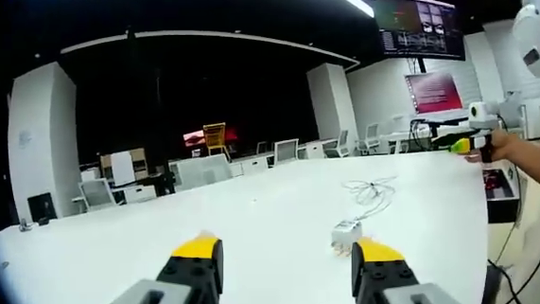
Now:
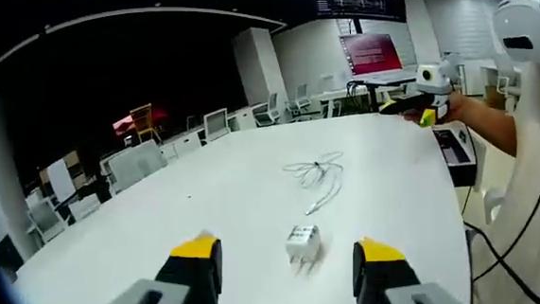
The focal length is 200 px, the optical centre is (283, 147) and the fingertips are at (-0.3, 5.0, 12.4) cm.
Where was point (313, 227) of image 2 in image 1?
[357, 222]
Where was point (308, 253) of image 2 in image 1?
[348, 240]
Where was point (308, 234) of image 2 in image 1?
[352, 226]
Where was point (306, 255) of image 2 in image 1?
[346, 242]
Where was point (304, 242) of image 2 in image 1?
[347, 231]
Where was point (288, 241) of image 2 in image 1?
[334, 229]
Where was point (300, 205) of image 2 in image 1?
[351, 213]
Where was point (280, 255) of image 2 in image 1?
[325, 242]
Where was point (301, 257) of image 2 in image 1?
[340, 244]
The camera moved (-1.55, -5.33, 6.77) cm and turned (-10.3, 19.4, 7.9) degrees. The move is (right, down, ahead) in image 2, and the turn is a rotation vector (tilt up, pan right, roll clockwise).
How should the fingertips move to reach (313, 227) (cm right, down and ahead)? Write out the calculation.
In image 1: (357, 222)
Lens distortion: large, but it has little effect on this depth
Corrected for the turn = (357, 222) rotated by (10.3, -19.4, -7.9) degrees = (291, 174)
Parallax in y = 174 - 227 = -53 px
Pixels from centre = 174 - 147 = 27 px
Depth = (focal length * move down - pixels from centre * move ahead) / parallax = (200 * (-5.33) - 27 * 6.77) / (-53) = (-1066 - 182.79) / (-53) = -1248.79 / (-53) = 23.6 cm
Right of the camera: about 3.8 cm
Down from the camera: about 10.2 cm
From the fingertips = (right, down, depth) - fingertips = (3.8, 10.2, 23.6) - (-0.3, 5.0, 12.4) = (4.1, 5.2, 11.2) cm
If I closed now, would that point be between the fingertips? no
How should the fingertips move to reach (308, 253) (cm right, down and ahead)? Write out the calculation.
In image 1: (348, 240)
Lens distortion: large, but it has little effect on this depth
Corrected for the turn = (348, 240) rotated by (10.3, -19.4, -7.9) degrees = (285, 191)
Parallax in y = 191 - 253 = -62 px
Pixels from centre = 191 - 147 = 44 px
Depth = (focal length * move down - pixels from centre * move ahead) / parallax = (200 * (-5.33) - 44 * 6.77) / (-62) = (-1066 - 297.88) / (-62) = -1363.88 / (-62) = 22.0 cm
Right of the camera: about 3.2 cm
Down from the camera: about 13.0 cm
From the fingertips = (right, down, depth) - fingertips = (3.2, 13.0, 22.0) - (-0.3, 5.0, 12.4) = (3.5, 8.0, 9.6) cm
If I closed now, would that point be between the fingertips? no
